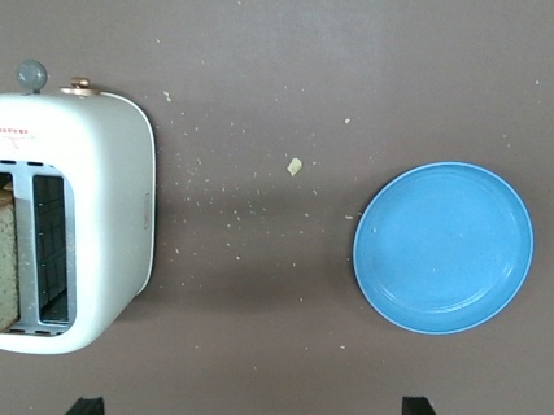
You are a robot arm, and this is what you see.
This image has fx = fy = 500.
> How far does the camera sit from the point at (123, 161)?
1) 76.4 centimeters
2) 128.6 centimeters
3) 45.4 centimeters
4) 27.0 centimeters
3) 45.4 centimeters
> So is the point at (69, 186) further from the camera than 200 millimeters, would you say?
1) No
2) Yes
2) Yes
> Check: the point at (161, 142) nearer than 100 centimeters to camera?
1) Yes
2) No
1) Yes
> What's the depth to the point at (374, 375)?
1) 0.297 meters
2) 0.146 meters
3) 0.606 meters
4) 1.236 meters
3) 0.606 meters
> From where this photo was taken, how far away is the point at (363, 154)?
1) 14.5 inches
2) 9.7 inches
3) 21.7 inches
3) 21.7 inches
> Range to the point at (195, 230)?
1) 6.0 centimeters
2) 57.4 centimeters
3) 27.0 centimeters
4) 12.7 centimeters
2) 57.4 centimeters
